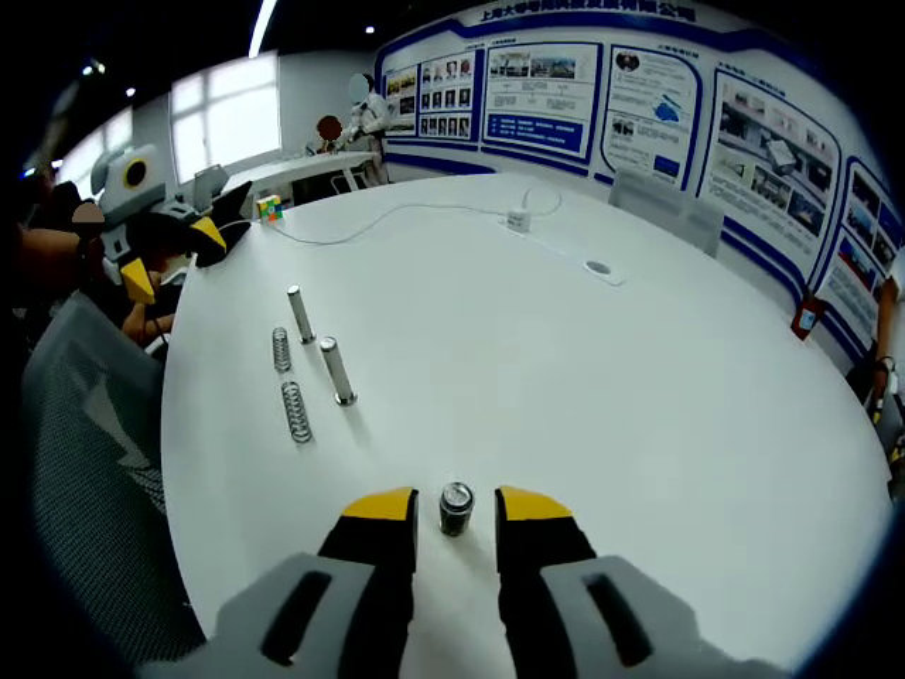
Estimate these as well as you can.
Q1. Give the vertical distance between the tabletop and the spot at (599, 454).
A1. Its height is 0.0 inches.

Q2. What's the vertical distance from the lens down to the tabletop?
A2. The camera is at 7.1 inches.

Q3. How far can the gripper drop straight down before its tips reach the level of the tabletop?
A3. The tips are 2.0 inches up.

